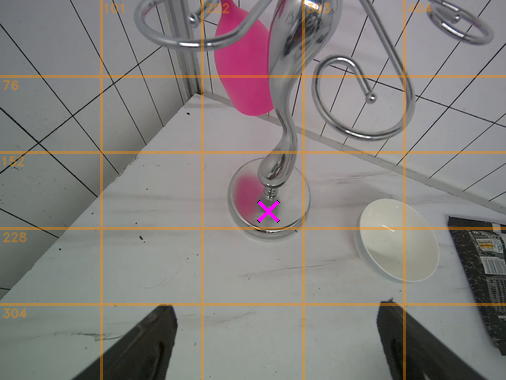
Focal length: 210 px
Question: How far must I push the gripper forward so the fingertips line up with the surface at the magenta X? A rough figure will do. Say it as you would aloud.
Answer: Twenty-four centimetres.

